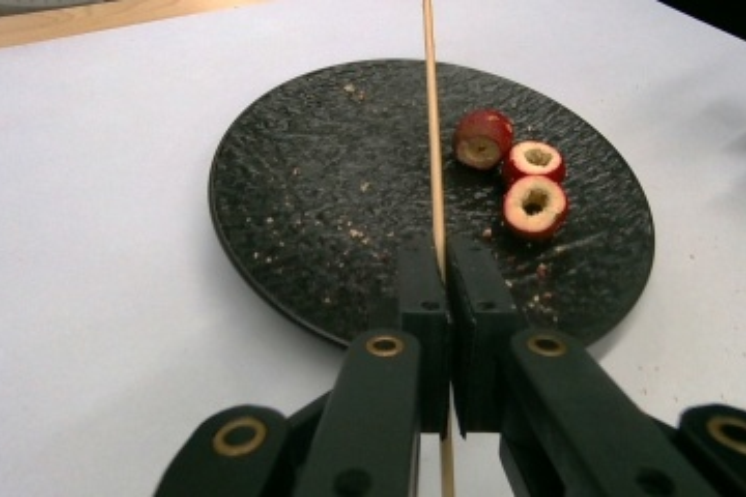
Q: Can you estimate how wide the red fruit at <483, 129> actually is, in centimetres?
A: 2.9
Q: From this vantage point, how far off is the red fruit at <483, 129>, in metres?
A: 0.224
